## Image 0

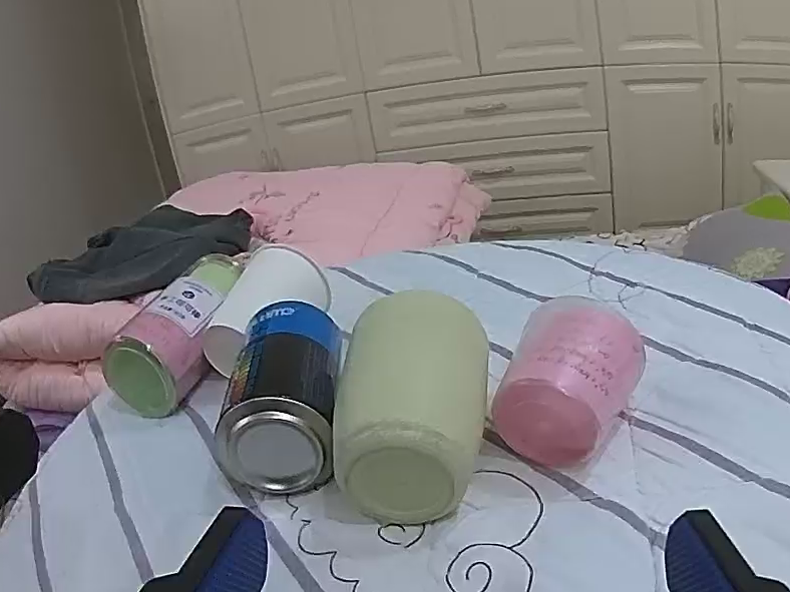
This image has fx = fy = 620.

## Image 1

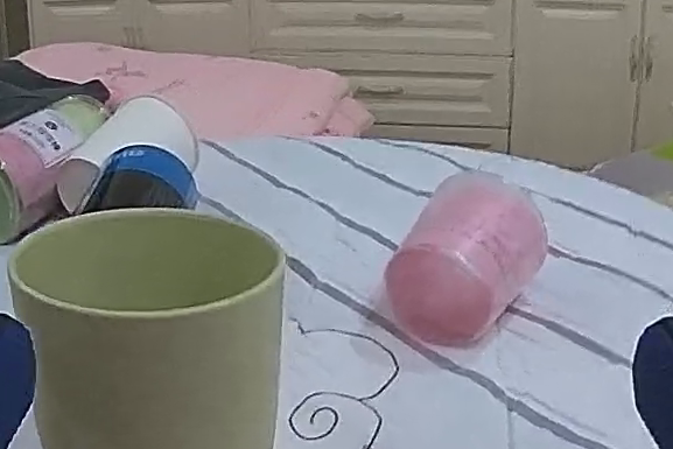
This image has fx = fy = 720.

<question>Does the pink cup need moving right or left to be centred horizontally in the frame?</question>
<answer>Left.</answer>
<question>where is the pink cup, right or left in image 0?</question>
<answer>Right.</answer>
